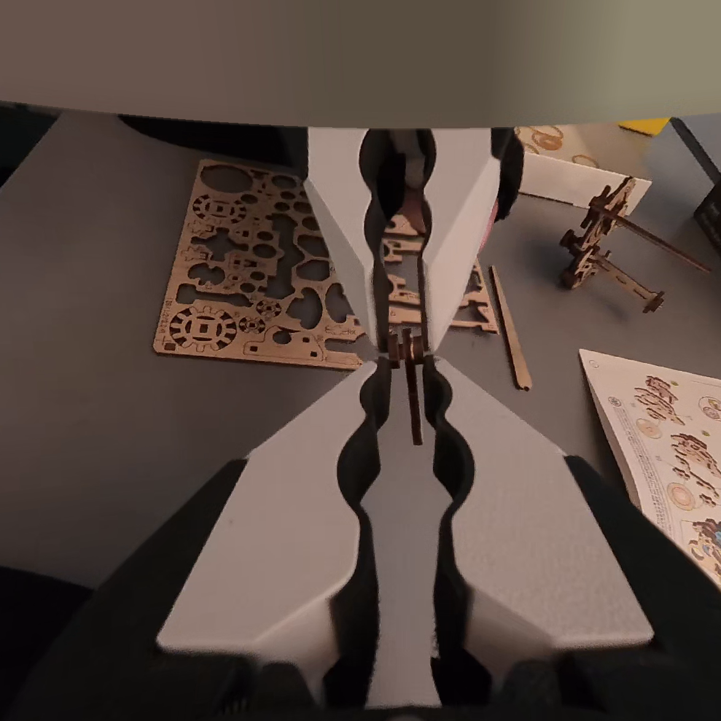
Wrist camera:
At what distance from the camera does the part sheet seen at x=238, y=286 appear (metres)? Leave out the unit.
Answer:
0.279
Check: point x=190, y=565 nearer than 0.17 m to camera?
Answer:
Yep.
